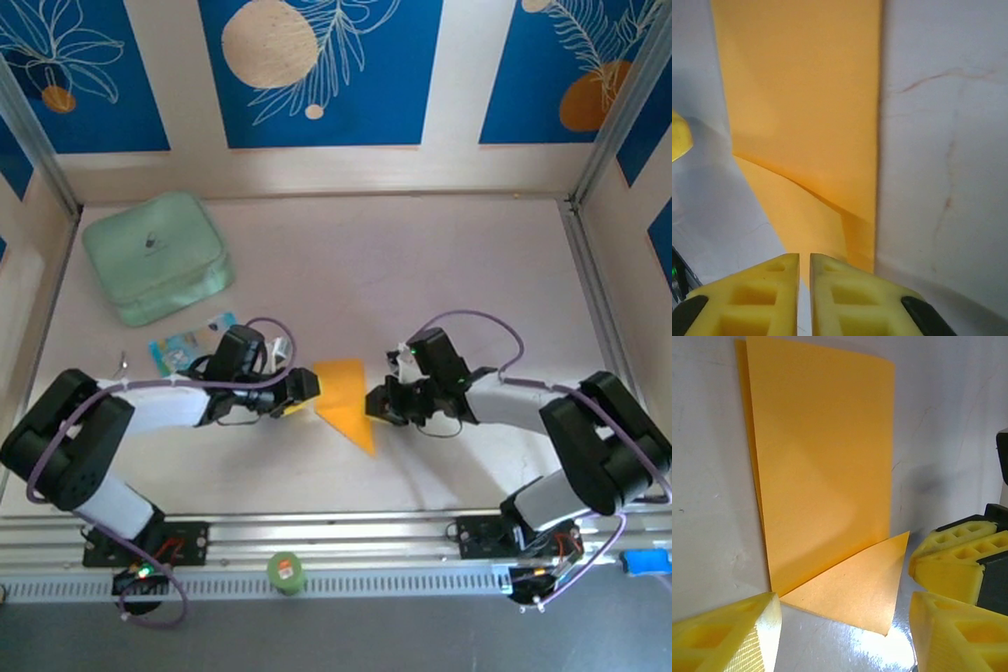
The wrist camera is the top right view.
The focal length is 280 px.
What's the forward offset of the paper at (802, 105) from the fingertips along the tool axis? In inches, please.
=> 1.7 inches
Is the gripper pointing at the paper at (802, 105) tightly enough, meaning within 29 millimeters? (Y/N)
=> N
